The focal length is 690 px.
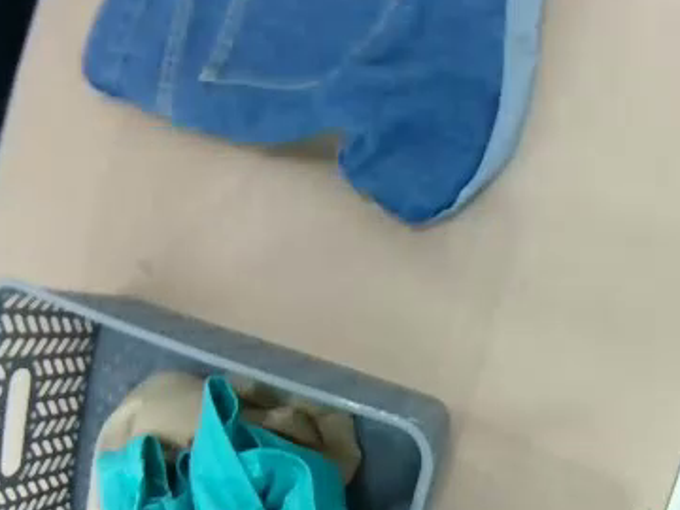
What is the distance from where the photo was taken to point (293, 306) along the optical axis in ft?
1.566

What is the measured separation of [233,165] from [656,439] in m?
0.350

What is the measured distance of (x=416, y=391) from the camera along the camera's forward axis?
1.472 ft

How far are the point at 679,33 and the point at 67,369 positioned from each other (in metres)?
0.502

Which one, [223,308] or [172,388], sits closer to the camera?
[172,388]

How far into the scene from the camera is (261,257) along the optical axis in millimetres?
486

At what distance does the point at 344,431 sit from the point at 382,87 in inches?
8.75

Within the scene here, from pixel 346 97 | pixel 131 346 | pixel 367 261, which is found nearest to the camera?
pixel 346 97

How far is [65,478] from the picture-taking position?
51.4 centimetres

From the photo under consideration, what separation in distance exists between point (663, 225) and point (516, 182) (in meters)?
0.100

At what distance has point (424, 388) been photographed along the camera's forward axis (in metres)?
0.448

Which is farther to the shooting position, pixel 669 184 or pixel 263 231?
pixel 263 231

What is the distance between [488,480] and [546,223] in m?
0.175

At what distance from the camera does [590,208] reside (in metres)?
0.419

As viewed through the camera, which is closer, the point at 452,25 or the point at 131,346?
the point at 452,25

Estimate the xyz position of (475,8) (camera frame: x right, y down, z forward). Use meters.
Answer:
(0.083, -0.158, 0.413)

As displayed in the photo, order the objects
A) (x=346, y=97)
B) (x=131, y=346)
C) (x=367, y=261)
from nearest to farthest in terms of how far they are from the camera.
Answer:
(x=346, y=97)
(x=367, y=261)
(x=131, y=346)

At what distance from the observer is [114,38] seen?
1.637ft

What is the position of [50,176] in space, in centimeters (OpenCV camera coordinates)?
(-24.7, -6.9, 54.9)

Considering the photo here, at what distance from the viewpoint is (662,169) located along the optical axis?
40.6cm

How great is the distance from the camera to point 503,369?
43.2cm

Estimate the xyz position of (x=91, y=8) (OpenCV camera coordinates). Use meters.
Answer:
(-0.217, -0.214, 0.544)

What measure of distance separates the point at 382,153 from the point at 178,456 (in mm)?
215
